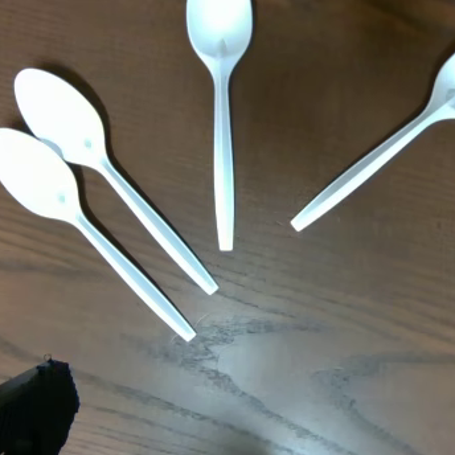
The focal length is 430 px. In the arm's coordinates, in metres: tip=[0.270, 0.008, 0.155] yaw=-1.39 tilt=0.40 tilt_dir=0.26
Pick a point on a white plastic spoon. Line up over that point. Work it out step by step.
White plastic spoon: at (61, 118)
Where the gripper would land: (276, 272)
Error right in the image ~ -0.127 m
Error up in the image ~ 0.090 m
Image right, in the arm's axes = (cos(yaw), sin(yaw)) = (cos(-1.39), sin(-1.39)) = (0.180, -0.984)
Image up, in the arm's axes = (-sin(yaw), cos(yaw)) = (0.984, 0.180)
Move = error right * image right + error up * image up = -0.127 * (0.180, -0.984) + 0.090 * (0.984, 0.180) = (0.066, 0.141) m
New position = tip + move = (0.270, 0.008) + (0.066, 0.141) = (0.336, 0.149) m
Length of the move = sqrt(0.066**2 + 0.141**2) = 0.156 m
Lined up before moving (within 0.02 m)? 0.156 >= 0.02, so no
